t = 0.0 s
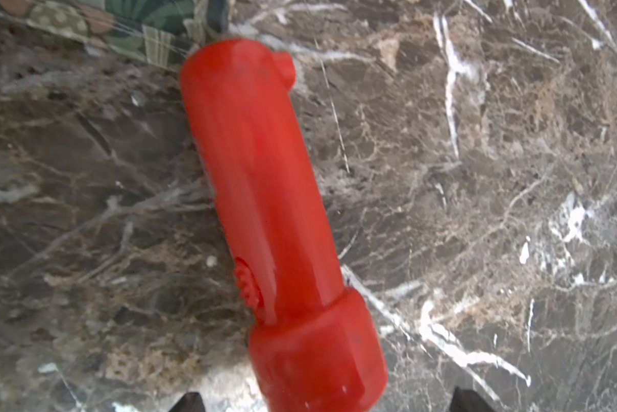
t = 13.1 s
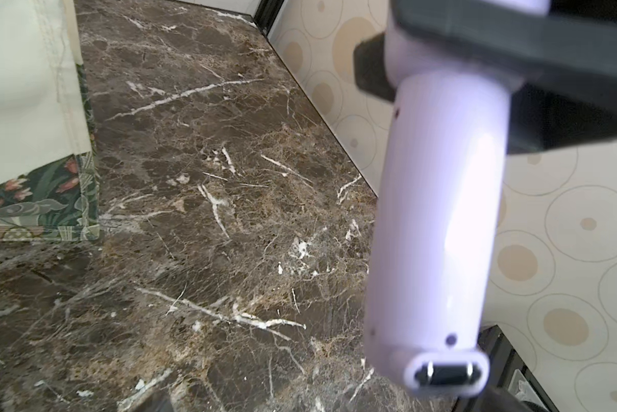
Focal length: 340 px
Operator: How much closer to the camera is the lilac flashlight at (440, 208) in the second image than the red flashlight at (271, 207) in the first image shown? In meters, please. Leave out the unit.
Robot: 0.023
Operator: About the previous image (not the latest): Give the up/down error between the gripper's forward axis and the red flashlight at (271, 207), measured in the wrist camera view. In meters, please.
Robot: up: 0.041
